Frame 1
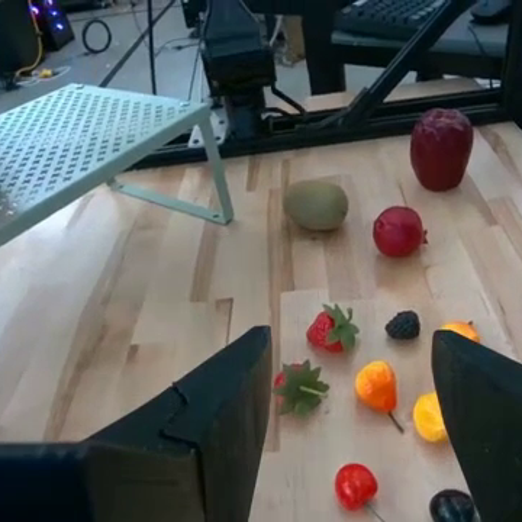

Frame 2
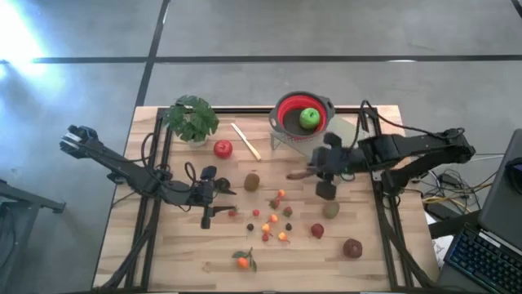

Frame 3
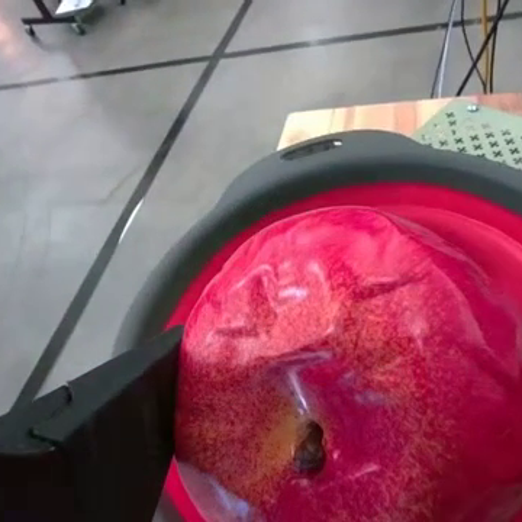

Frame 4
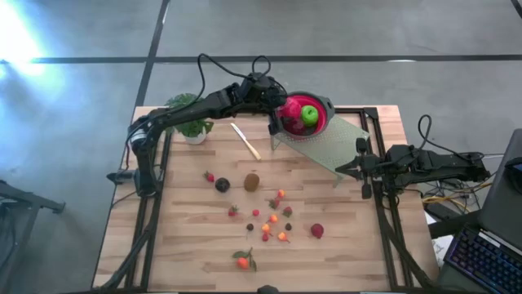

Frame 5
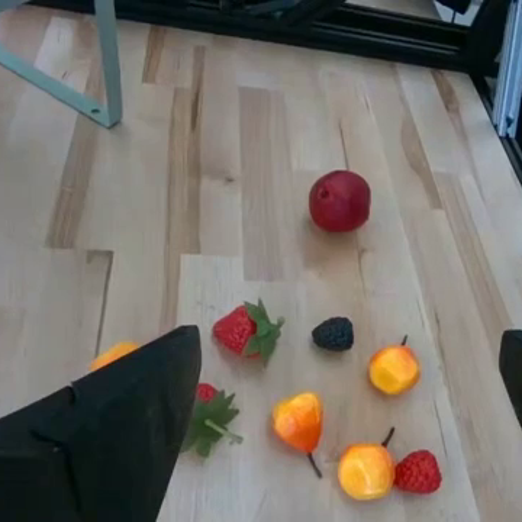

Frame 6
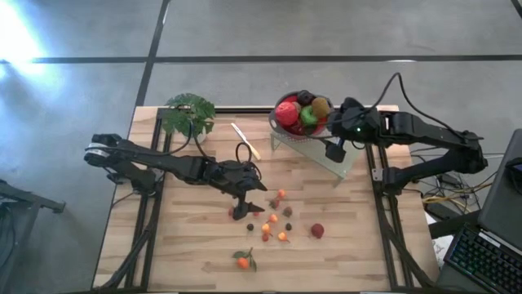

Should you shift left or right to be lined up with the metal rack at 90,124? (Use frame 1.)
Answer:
To bring the tool in line with the metal rack at 90,124, nudge it left.
